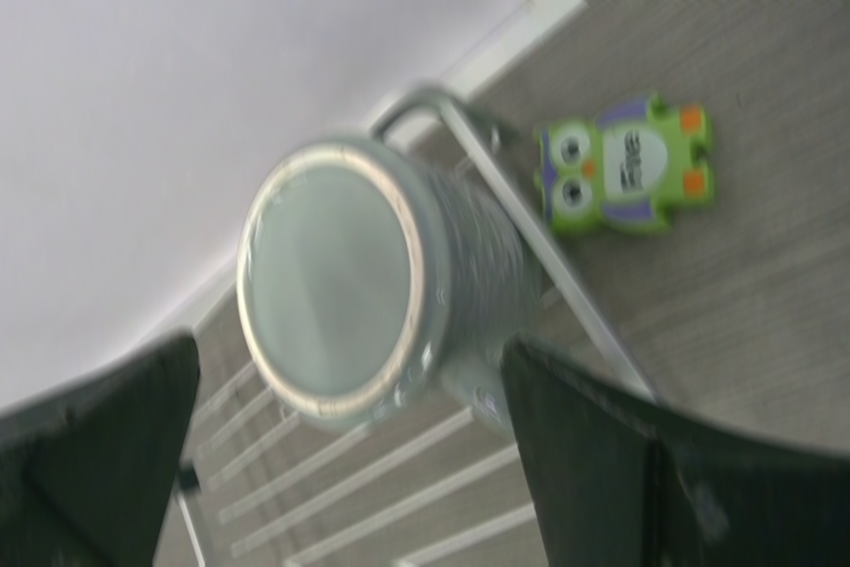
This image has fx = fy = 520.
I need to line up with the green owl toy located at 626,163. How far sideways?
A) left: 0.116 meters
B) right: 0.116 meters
B
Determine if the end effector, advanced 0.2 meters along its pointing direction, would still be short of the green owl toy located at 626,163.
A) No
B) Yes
A
